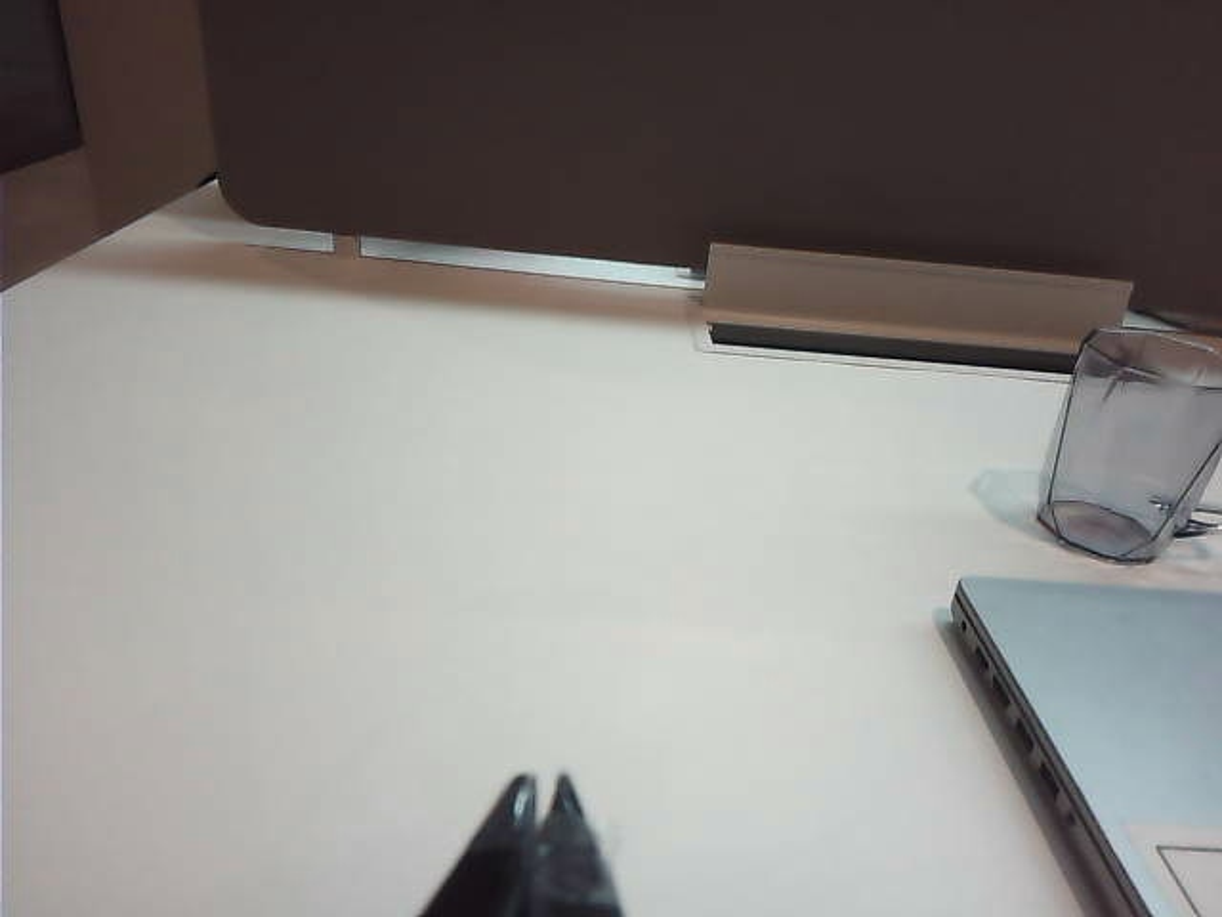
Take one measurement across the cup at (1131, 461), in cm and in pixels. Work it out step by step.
Real span ≈ 12.2 cm
Edges: (1126, 562), (1138, 329)
Span in the image = √((1138 - 1126)² + (562 - 329)²) = 233 px
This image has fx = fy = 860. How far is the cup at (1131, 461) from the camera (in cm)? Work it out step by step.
Distance from the camera = focal length · real span / span in the image = 860 · 12.2 / 233 = 45.0 cm
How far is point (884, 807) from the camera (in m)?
0.30
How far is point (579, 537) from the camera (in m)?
0.42
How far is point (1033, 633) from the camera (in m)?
0.36
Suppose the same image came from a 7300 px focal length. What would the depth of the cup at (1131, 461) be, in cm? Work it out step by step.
Distance from the camera = focal length · real span / span in the image = 7300 · 12.2 / 233 = 382.2 cm
